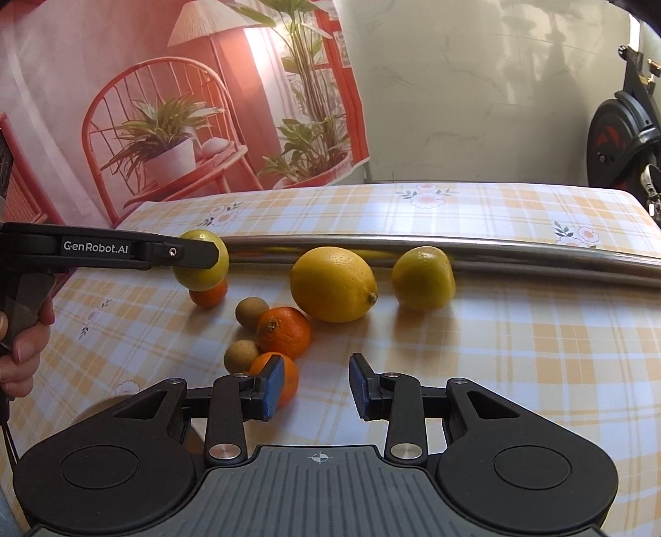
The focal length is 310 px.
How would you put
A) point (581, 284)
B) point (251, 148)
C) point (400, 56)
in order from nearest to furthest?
point (581, 284)
point (251, 148)
point (400, 56)

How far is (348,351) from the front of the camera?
0.695ft

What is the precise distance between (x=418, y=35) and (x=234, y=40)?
27.53 inches

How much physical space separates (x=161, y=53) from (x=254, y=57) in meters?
0.270

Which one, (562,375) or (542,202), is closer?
(562,375)

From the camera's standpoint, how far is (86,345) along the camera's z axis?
292 mm

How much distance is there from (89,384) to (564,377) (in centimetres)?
41.3

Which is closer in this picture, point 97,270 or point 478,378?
point 478,378

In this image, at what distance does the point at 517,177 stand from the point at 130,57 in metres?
1.464

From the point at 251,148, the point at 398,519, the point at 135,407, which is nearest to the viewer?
the point at 398,519

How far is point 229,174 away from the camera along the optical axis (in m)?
0.800

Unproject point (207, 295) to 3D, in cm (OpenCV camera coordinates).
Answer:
(-9.9, 0.6, 26.5)

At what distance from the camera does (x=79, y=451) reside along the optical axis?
0.149 feet

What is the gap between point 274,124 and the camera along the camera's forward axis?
32.56 inches

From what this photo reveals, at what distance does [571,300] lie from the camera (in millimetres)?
181

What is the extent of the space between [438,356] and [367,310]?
0.191 feet

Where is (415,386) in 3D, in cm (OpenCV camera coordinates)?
(2.9, 2.9, 8.6)

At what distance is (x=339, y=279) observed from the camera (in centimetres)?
20.0

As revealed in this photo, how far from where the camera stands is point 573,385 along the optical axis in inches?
5.52

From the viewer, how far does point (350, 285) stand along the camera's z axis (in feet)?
0.654

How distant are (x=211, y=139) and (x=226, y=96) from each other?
0.129m

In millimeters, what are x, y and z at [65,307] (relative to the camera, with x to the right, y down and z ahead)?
(-400, 30, 369)

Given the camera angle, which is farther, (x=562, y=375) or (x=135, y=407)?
(x=562, y=375)
